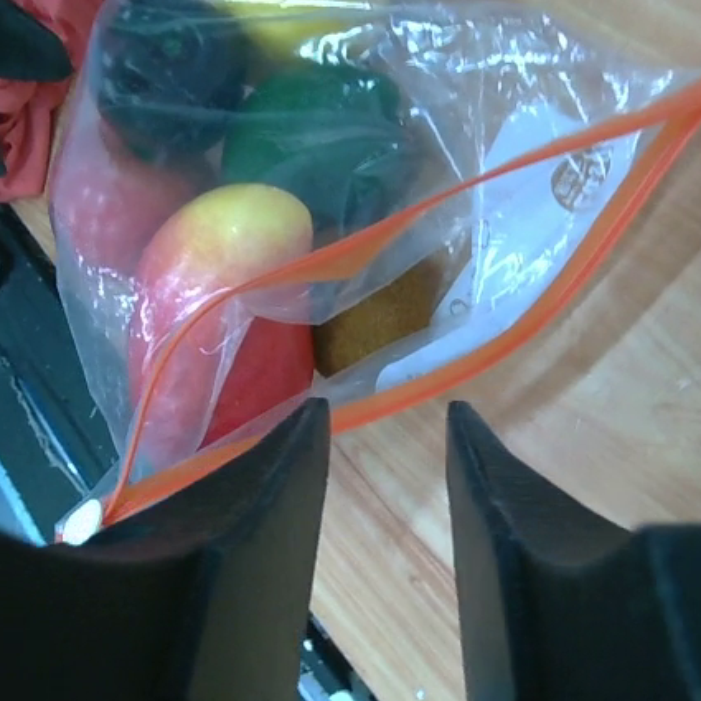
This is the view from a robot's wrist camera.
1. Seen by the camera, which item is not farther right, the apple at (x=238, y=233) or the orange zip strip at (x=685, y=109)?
the apple
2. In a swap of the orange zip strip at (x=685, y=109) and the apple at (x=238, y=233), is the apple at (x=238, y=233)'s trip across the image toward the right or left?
right
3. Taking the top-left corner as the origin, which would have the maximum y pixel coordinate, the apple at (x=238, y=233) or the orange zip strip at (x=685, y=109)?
the apple
